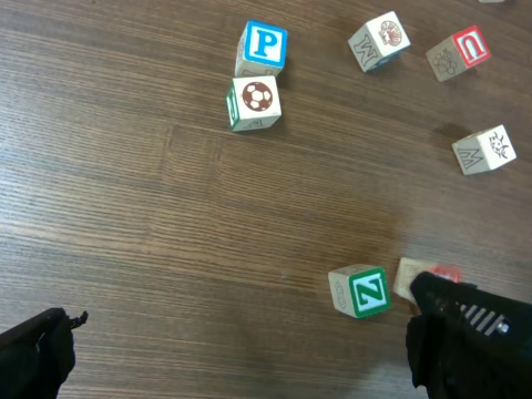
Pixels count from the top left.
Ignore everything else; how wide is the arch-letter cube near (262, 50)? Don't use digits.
Thirty-four millimetres
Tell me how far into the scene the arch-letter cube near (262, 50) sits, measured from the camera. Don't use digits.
Two hundred fifty-one millimetres
